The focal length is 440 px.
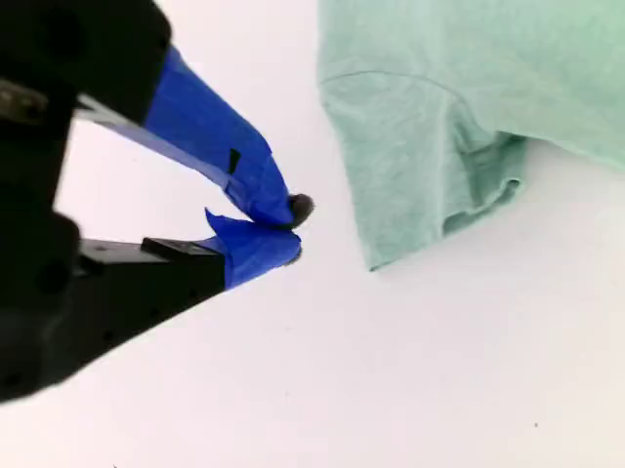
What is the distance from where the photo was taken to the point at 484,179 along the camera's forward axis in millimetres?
227

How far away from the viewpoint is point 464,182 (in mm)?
222

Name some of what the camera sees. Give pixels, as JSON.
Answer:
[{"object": "sleeve", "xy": [410, 166]}]

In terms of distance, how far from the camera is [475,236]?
0.238m
